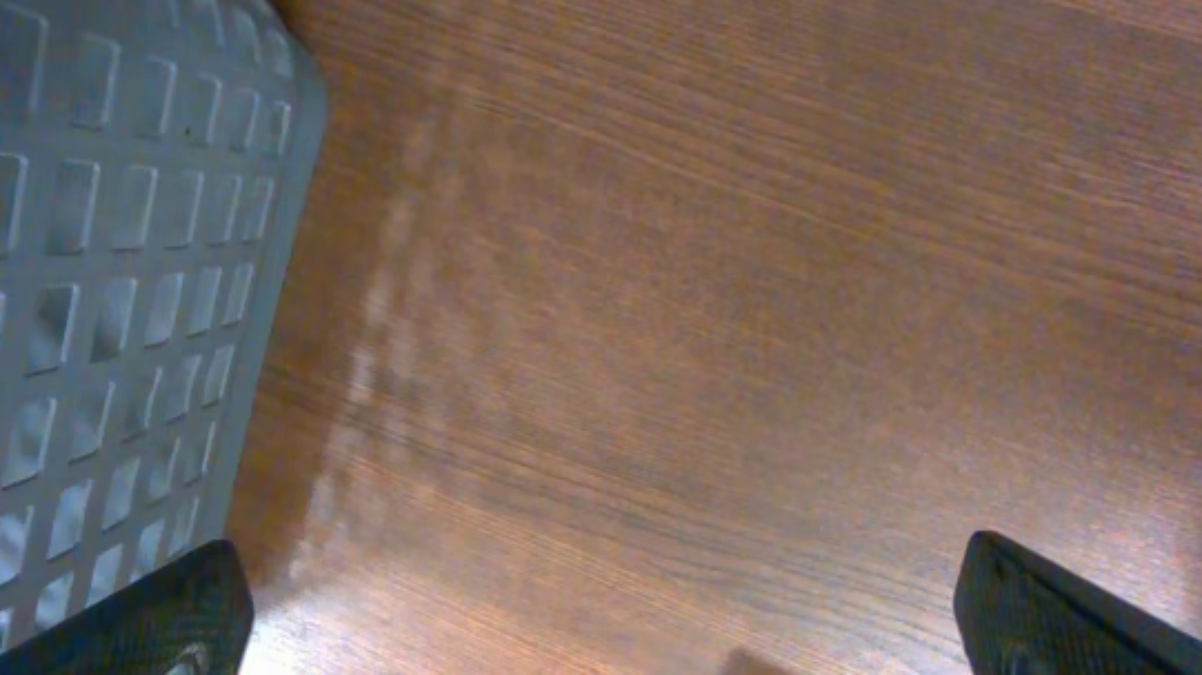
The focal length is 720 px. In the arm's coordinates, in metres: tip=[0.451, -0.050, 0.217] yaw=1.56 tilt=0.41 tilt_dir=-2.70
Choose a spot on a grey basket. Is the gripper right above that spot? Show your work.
Grey basket: pixel (109, 89)
Going straight down, the gripper lands at: (702, 356)
Error right in the picture ≈ -0.159 m
Error up in the picture ≈ 0.087 m
Picture right, in the arm's axes = (cos(yaw), sin(yaw)) = (cos(1.56), sin(1.56)) = (0.011, 1.000)
Picture up, in the arm's axes = (-sin(yaw), cos(yaw)) = (-1.000, 0.011)
Move = error right × picture right + error up × picture up = -0.159 × (0.011, 1.000) + 0.087 × (-1.000, 0.011) = (-0.089, -0.158) m
New position = tip + move = (0.451, -0.050) + (-0.089, -0.158) = (0.362, -0.208) m
Distance to move = √((-0.089)² + (-0.158)²) = 0.181 m
Lined up (within 0.02 m)? 0.181 ≥ 0.02, so no
